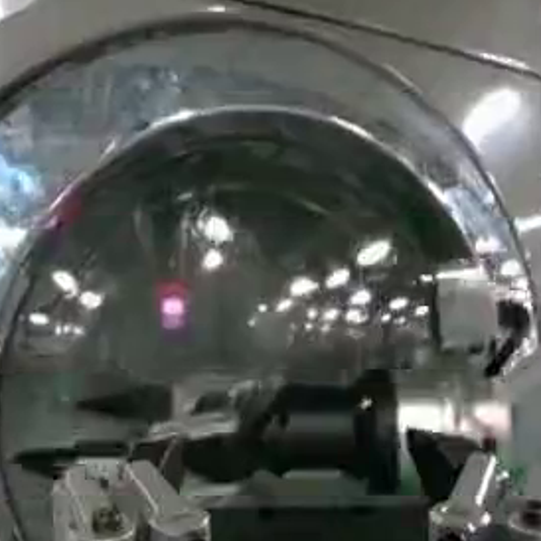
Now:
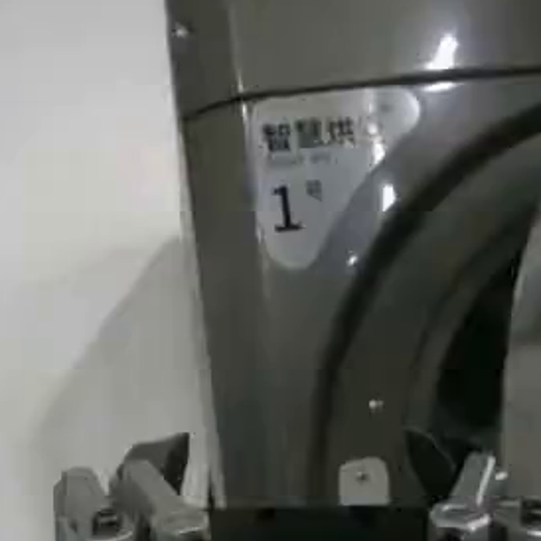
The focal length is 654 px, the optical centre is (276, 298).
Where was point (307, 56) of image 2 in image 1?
out of view
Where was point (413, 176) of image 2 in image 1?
[17, 55]
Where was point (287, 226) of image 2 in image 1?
out of view
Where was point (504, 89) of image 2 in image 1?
out of view
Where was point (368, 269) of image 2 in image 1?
out of view
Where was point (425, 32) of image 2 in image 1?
out of view
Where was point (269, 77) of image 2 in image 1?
out of view
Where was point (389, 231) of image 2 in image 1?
out of view
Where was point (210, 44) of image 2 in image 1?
out of view
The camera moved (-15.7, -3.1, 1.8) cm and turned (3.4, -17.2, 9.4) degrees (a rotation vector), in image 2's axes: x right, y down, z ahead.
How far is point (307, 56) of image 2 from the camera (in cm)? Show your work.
Match in image 1: out of view, so can't triangulate
Estimated depth ≈ 47.5 cm
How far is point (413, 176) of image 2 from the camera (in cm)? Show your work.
Match in image 1: (17, 55)
Lens distortion: small
Without the rotation = (17, 55) rotated by (-3.4, 17.2, -9.4) degrees = (198, 140)
Shift in x = 198 − 413 = -215 px
Pixels from centre = 198 − 276 = -78 px
Depth = (focal length × move right − pixels from centre × move ahead) ÷ shift = (654 × (-15.7) − (-78) × 1.8) ÷ (-215) = (-10267.8 − (-140.4)) ÷ (-215) = -10127.4 ÷ (-215) = 47.1 cm
